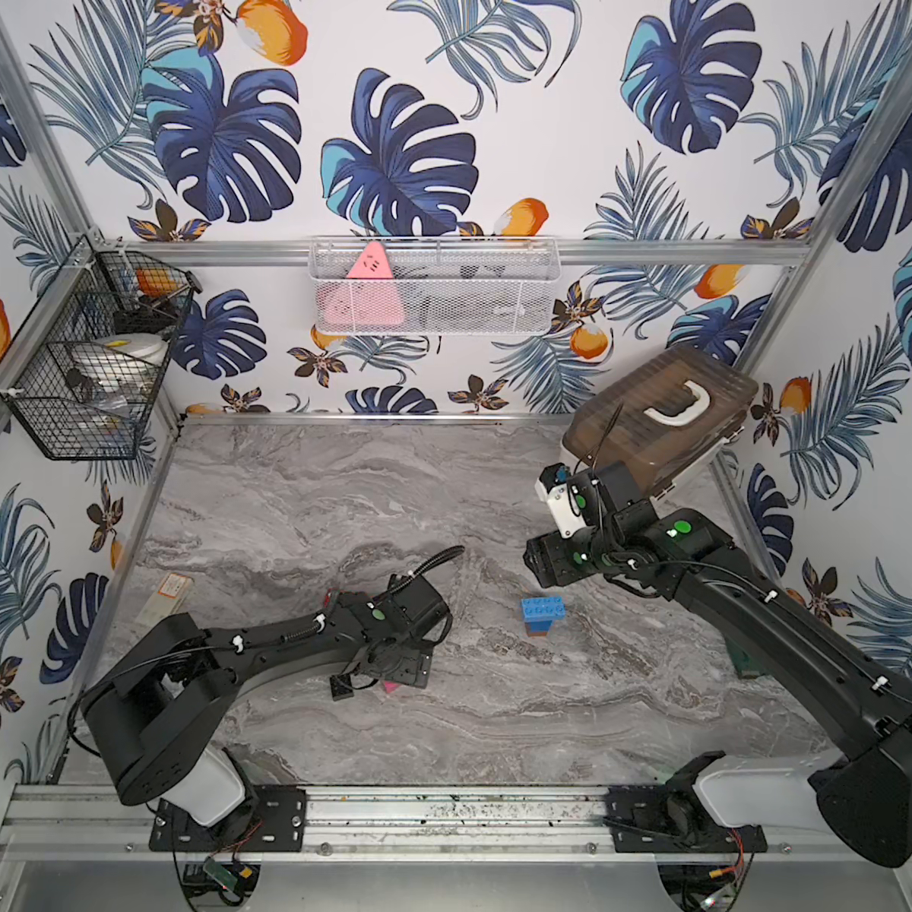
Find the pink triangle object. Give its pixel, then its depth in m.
(361, 298), 0.893 m
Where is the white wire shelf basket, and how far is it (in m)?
(449, 284), 1.036 m
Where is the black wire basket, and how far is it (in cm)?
(83, 378), 83.8 cm
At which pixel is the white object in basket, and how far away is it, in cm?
(123, 368), 82.5 cm
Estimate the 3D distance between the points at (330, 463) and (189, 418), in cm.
37.1
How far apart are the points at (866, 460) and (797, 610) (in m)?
0.53
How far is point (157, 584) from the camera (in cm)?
97.3
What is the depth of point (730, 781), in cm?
60.5
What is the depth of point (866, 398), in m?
0.85
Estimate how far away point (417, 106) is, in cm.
79.6
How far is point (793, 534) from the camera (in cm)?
102.2
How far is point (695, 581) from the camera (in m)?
0.52
